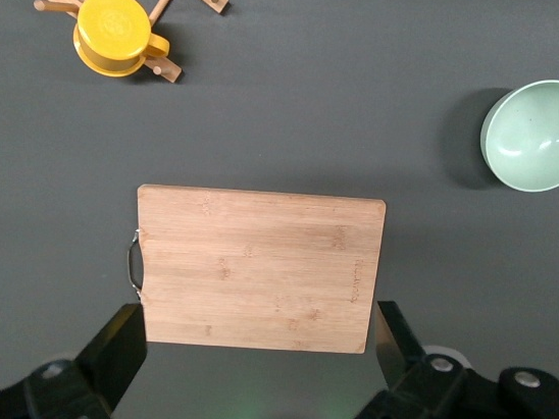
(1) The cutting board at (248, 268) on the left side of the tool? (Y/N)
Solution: Y
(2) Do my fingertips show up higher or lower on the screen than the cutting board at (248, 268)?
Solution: lower
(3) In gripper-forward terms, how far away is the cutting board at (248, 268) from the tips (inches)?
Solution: 15.0in
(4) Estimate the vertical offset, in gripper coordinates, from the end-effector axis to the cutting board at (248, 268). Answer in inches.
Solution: down: 3.8in
